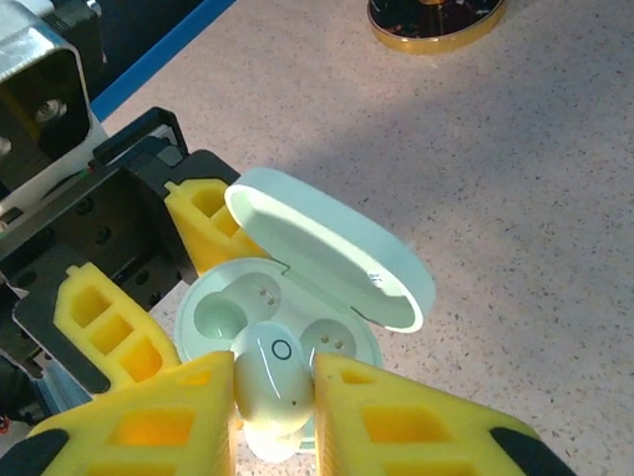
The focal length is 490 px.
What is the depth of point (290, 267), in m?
0.14
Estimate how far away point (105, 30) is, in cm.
70.8
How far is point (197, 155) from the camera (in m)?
0.17
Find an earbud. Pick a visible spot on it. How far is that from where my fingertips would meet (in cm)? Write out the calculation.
Where the fingertips would meet: pixel (275, 378), depth ≈ 9.3 cm
Earbud: pixel (273, 384), depth ≈ 8.7 cm
Forward = object depth − fingertip depth = 8.7 − 9.3 = -0.6 cm
Right of the fingertips ≈ 0.0 cm
Down from the fingertips ≈ -0.1 cm
Straight-line distance = √(forward² + right² + down²) = √((-0.6)² + 0.0² + (-0.1)²) = 0.6 cm
